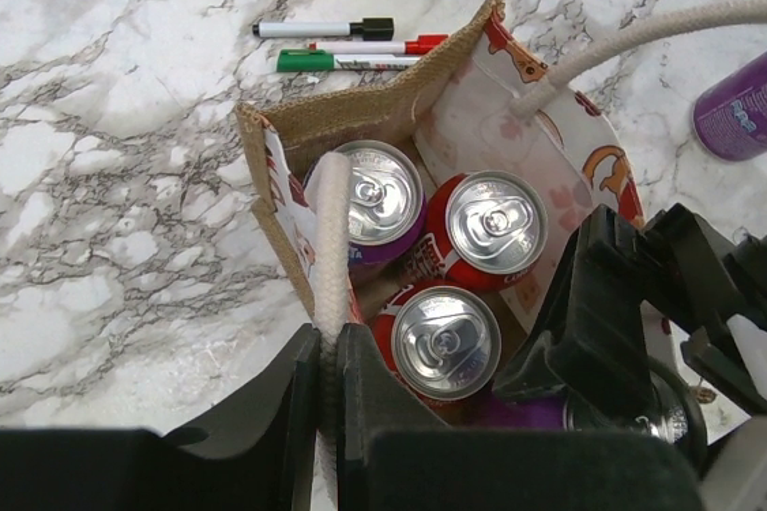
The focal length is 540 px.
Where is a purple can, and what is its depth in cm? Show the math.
Position in the image: (387, 198)
Endpoints: (377, 142), (390, 260)
Size in the image = √((390 - 377)² + (260 - 142)²) = 119 px
Actual size ≈ 5.9 cm
Depth = focal length · actual size / size in the image = 540 · 5.9 / 119 = 26.8 cm
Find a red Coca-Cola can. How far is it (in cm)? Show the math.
Position in the image: (484, 239)
Endpoints: (426, 223), (545, 239)
Size in the image = √((545 - 426)² + (239 - 223)²) = 120 px
Actual size ≈ 5.9 cm
Depth = focal length · actual size / size in the image = 540 · 5.9 / 120 = 26.6 cm
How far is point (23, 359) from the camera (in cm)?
33.4
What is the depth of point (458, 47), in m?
0.260
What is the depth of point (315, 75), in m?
0.393
